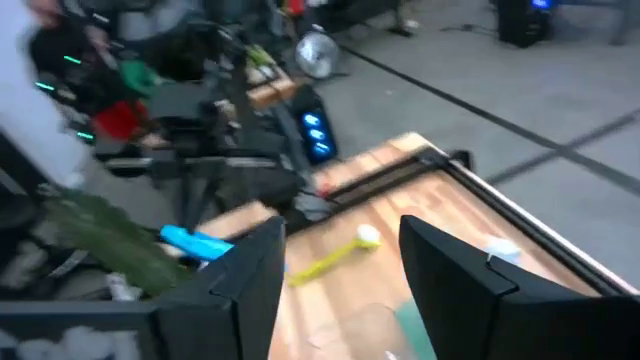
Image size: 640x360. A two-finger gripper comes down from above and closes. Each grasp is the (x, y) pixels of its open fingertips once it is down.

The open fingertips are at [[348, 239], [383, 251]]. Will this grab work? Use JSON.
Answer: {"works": true}

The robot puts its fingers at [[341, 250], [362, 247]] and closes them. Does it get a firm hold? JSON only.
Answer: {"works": false, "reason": "too_narrow"}

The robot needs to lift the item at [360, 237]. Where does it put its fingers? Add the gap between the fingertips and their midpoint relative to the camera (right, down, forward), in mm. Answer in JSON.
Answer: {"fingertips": [[342, 242], [351, 261]], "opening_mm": 53, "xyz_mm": [56, 146, 647]}

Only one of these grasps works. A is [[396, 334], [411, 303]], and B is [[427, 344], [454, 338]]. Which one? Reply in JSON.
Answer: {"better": "A", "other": "misses"}

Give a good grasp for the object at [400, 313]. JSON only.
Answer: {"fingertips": [[394, 321], [419, 316]]}

